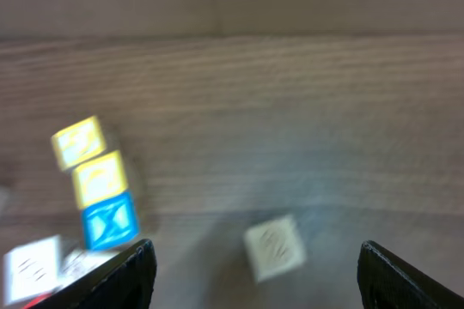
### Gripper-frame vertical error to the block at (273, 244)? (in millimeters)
down by 49

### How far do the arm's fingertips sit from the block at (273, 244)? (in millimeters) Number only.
78

